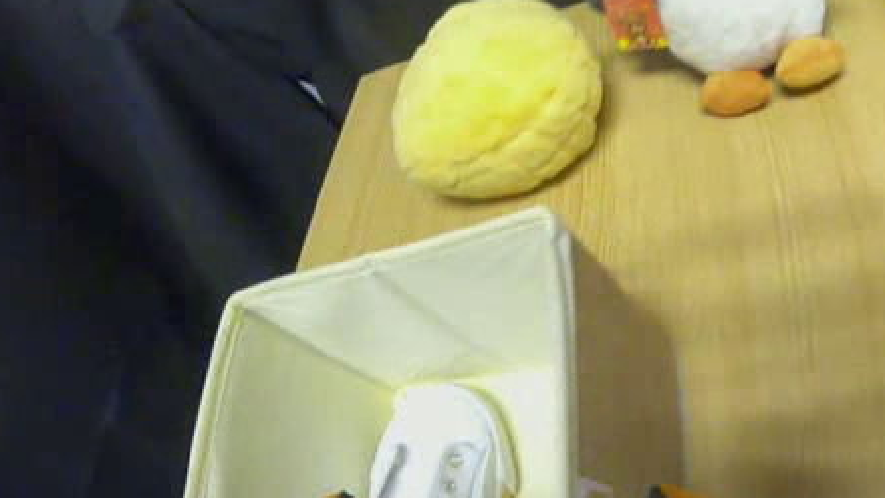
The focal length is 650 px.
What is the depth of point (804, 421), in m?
0.30
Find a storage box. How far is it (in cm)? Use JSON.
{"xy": [483, 306], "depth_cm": 30.8}
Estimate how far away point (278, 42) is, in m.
0.86
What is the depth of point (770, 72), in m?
0.43
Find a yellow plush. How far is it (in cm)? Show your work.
Position in the image: (501, 82)
Opposite edges: (395, 97), (600, 97)
Size in the image = 600 − 395 = 205 px
Physical size ≈ 13.8 cm
Depth = focal length × physical size / size in the image = 650 × 13.8 / 205 = 43.8 cm
